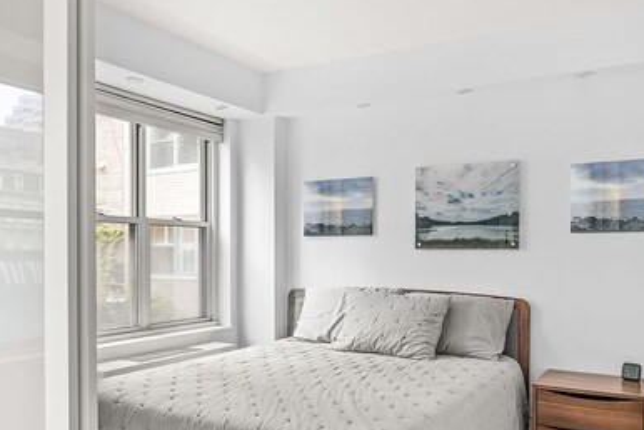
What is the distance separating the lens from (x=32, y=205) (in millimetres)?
2038

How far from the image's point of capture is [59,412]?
1907 millimetres

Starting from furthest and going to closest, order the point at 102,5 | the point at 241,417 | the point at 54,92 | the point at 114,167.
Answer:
the point at 114,167 → the point at 102,5 → the point at 241,417 → the point at 54,92

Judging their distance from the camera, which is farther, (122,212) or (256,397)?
(122,212)

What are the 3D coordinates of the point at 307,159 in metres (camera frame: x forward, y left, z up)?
(4.73, 0.11, 0.40)

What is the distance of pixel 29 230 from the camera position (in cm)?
204

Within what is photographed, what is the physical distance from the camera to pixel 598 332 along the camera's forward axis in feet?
12.2

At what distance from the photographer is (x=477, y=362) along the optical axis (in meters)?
3.57

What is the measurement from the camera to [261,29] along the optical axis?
3737 mm

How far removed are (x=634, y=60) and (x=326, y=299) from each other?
2212mm

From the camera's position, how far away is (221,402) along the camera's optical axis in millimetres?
2572

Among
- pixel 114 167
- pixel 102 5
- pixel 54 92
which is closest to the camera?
pixel 54 92

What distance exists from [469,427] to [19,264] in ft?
6.29

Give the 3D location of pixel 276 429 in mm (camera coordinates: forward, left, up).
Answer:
(2270, 164, -765)

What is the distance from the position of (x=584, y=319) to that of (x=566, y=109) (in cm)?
119

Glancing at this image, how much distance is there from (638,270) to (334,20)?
2119mm

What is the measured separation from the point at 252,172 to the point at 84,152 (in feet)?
9.24

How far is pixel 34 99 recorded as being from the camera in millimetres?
2047

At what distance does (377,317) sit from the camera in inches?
153

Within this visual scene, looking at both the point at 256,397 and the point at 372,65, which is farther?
the point at 372,65

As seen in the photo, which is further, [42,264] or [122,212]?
[122,212]

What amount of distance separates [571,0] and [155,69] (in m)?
2.20

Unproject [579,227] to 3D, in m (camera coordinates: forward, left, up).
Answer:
(3.80, -1.43, -0.08)
